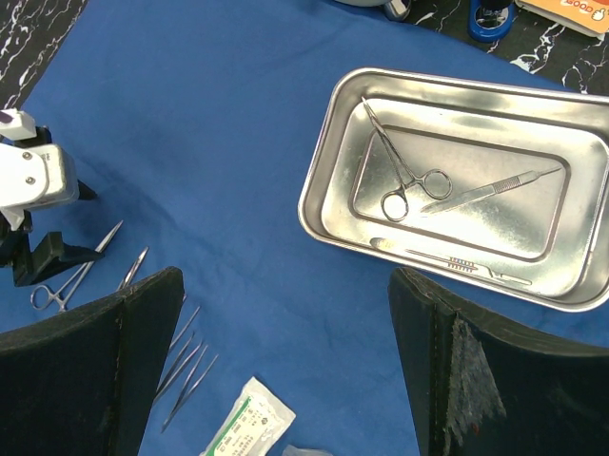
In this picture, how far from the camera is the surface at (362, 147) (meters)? The surface at (362, 147) sits about 0.363 meters away.
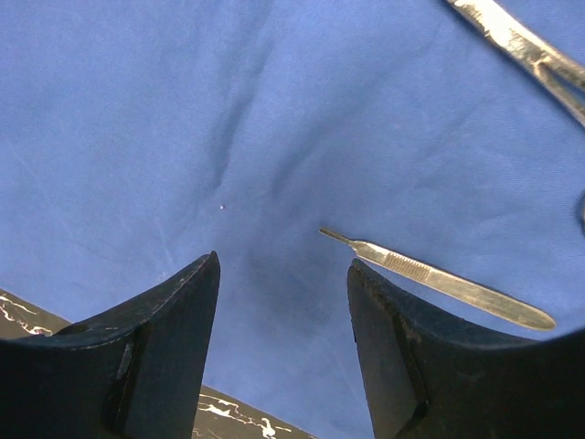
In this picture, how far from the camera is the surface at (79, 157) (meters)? The surface at (79, 157) sits about 0.167 meters away.
